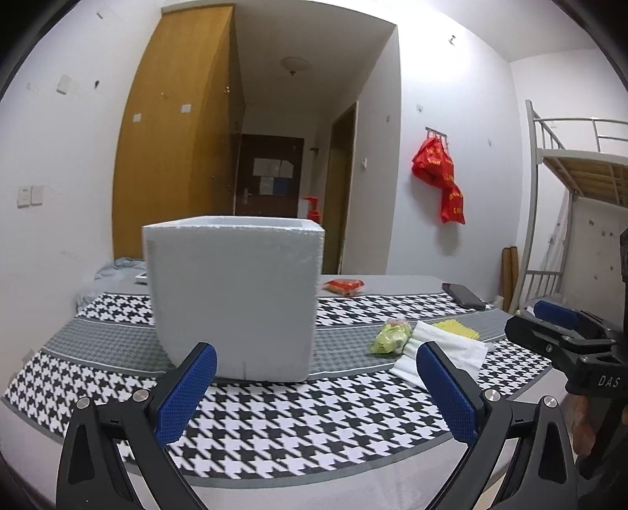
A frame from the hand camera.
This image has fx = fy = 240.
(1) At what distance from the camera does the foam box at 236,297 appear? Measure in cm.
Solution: 20.7
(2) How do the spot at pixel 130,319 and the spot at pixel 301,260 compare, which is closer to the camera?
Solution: spot at pixel 301,260
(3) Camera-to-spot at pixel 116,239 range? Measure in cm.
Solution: 118.3
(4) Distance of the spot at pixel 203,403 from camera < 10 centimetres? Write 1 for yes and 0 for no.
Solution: 0
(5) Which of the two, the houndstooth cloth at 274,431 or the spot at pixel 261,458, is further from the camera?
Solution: houndstooth cloth at 274,431
